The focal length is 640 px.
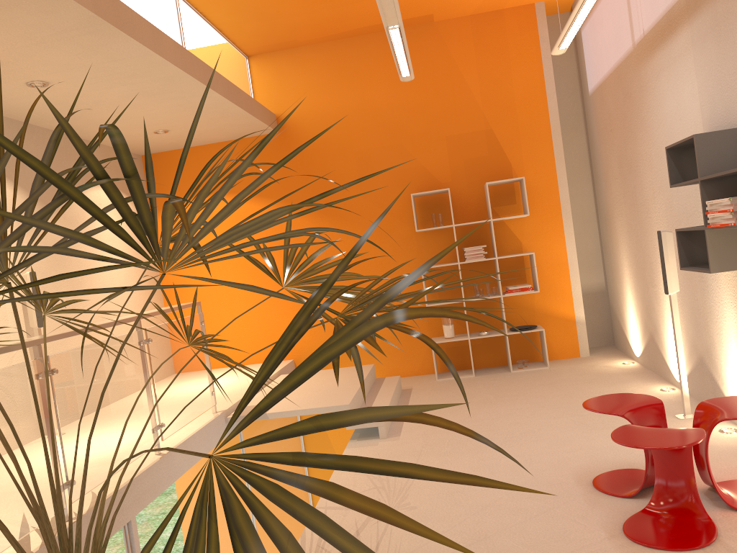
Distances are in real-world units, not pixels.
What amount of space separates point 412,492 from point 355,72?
4.90 meters

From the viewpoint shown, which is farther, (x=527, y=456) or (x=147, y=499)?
(x=527, y=456)

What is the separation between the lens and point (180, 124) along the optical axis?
246 inches

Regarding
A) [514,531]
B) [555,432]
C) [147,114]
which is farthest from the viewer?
[147,114]

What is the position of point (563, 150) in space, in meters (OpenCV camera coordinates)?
(2.10, -1.36, 6.88)

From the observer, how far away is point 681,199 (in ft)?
15.1

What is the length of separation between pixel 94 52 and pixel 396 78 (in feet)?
12.2

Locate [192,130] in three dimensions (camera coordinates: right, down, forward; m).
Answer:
(-0.50, -0.41, 1.80)

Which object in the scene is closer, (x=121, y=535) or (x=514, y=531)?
(x=514, y=531)

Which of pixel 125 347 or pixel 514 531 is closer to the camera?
pixel 514 531

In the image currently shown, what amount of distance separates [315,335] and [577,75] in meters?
4.22

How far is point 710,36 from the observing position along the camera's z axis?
3775 millimetres

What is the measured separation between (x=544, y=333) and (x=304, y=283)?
4.40 m

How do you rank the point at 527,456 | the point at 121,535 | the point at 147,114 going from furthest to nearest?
the point at 147,114 > the point at 527,456 > the point at 121,535

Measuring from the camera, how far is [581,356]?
6966 millimetres

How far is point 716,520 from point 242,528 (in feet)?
9.05

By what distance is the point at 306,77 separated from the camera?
7188mm

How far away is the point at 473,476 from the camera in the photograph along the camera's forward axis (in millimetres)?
884

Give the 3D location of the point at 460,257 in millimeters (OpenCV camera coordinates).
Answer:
(1017, -211, 7076)

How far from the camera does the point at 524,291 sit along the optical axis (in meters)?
6.62

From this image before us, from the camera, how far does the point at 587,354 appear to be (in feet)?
22.8

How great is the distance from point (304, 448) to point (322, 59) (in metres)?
4.44

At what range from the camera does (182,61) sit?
15.4 feet
